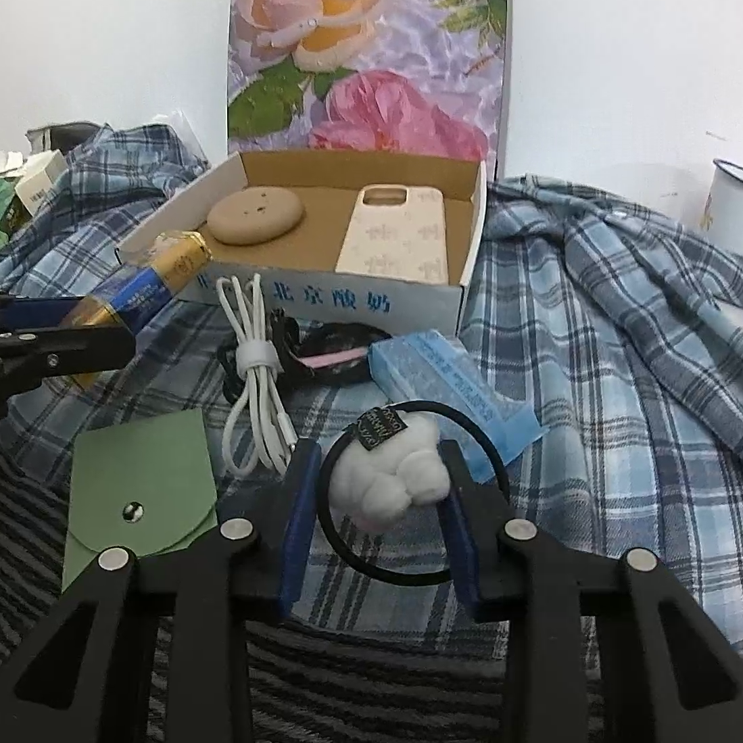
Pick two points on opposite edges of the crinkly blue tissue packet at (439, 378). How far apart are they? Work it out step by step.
Actual size ~ 8.2 cm
Edge pixels: (374, 344), (543, 434)
Size in the image = sqrt((543 - 374)**2 + (434 - 344)**2) = 191 px
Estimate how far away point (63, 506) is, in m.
0.13
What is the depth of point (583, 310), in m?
0.23
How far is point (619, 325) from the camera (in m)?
0.22
